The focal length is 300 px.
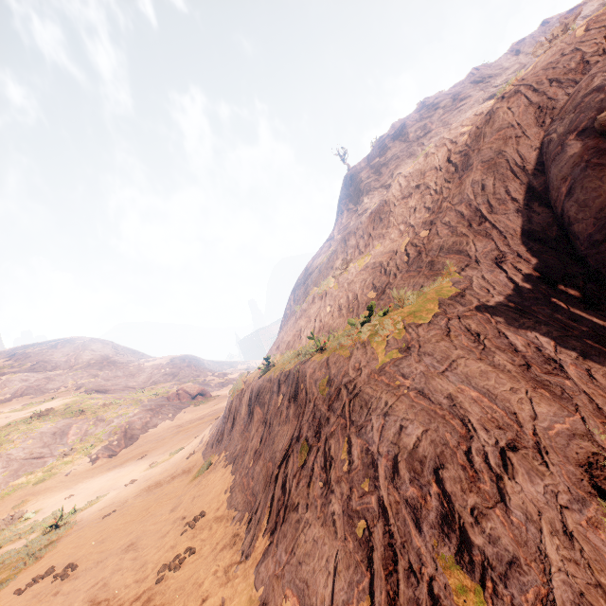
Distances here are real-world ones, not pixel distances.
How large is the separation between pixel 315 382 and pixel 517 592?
406 centimetres

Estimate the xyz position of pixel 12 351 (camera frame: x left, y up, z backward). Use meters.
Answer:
(61.42, -10.32, -64.12)

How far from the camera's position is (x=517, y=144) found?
26.0 feet

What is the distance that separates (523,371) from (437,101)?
37.8 metres

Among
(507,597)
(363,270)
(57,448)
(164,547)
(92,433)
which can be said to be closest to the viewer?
(507,597)

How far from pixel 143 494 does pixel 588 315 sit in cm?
1429

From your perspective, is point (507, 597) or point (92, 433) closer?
point (507, 597)

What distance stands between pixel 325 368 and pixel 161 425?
3030cm

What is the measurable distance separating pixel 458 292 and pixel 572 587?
4.48 meters

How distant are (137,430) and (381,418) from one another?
32.0 metres

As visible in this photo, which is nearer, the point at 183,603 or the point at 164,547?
the point at 183,603

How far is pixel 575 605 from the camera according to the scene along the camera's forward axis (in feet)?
7.80

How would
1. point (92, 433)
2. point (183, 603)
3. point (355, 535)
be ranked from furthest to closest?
point (92, 433)
point (183, 603)
point (355, 535)

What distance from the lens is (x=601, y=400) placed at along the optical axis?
383 centimetres

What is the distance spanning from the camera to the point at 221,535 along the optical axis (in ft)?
19.3

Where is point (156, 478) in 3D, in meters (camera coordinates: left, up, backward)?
(6.16, -7.40, -12.76)

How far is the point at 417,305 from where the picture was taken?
6.05m

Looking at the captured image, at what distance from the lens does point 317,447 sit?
4.78m

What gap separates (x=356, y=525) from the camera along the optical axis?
3359 mm

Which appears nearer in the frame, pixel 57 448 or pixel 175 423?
pixel 57 448

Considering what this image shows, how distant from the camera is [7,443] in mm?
25016

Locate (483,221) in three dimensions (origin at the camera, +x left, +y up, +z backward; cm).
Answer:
(-473, 215, -794)

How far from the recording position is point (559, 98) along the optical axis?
7520mm
